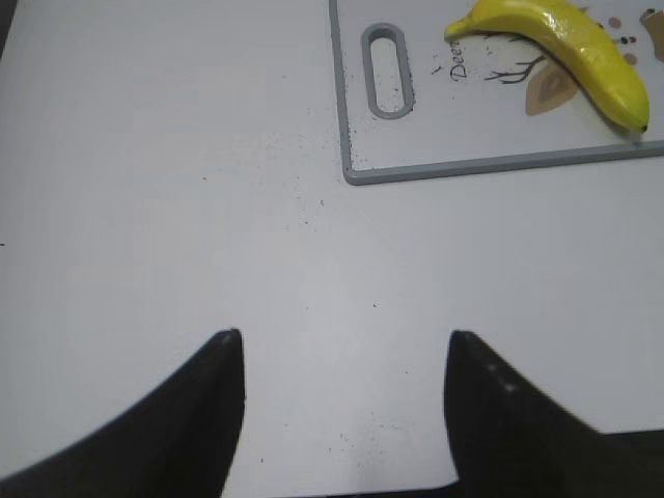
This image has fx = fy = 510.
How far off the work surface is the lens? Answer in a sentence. It's 14.5 in up.
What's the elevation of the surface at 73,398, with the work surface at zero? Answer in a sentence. It's 0.0 in up.
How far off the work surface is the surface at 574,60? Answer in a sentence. It's 0.9 in up.
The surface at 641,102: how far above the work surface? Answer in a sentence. It's 1.3 in up.
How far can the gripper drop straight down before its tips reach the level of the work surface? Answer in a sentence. The tips are 9.7 in up.
